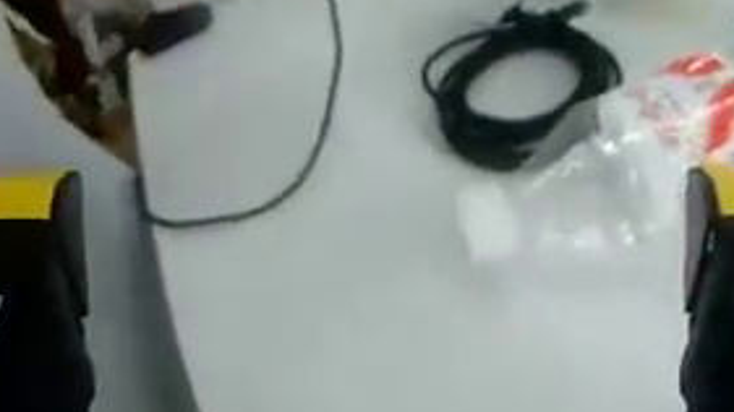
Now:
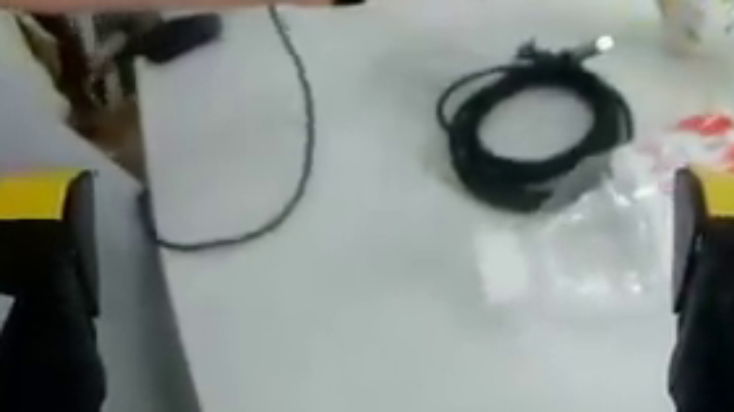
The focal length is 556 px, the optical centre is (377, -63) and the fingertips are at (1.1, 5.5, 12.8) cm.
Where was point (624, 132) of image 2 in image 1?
[612, 82]
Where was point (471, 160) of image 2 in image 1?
[458, 122]
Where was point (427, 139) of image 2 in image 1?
[414, 105]
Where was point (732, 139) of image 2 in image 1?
[721, 79]
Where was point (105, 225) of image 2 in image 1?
[94, 221]
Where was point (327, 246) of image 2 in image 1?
[320, 219]
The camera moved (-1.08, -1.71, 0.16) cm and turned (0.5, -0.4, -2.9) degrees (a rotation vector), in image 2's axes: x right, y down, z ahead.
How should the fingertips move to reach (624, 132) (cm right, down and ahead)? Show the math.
Same point in image 1: (612, 82)
Lens distortion: too large to triangulate
Depth by eye: about 25.9 cm
Right of the camera: about 13.0 cm
Down from the camera: about 10.3 cm
Offset = (right, down, depth) - fingertips = (13.0, 10.3, 25.9) - (1.1, 5.5, 12.8) = (11.9, 4.8, 13.1) cm
Between the fingers? no
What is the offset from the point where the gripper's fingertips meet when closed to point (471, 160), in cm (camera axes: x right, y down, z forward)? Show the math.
Same point in image 1: (458, 122)
Lens distortion: too large to triangulate
Depth by eye: about 27.9 cm
Right of the camera: about 5.0 cm
Down from the camera: about 12.0 cm
Offset = (right, down, depth) - fingertips = (5.0, 12.0, 27.9) - (1.1, 5.5, 12.8) = (3.9, 6.5, 15.1) cm
Between the fingers? no
